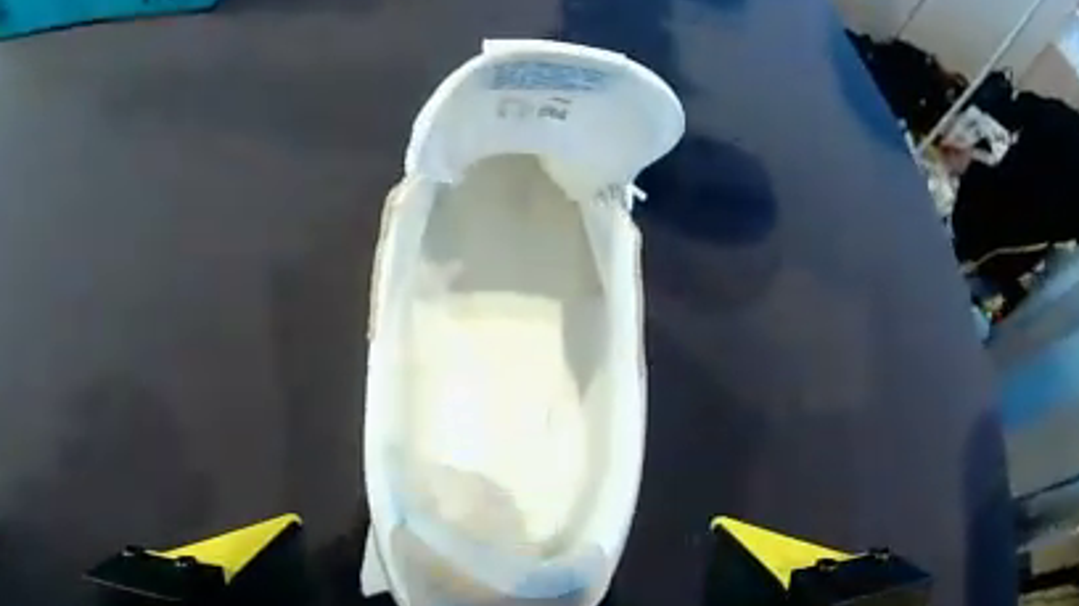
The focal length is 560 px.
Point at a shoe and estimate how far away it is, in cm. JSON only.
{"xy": [509, 382], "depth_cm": 24.7}
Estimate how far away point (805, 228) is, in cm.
33.9
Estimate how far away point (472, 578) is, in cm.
11.9
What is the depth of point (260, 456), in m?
0.23
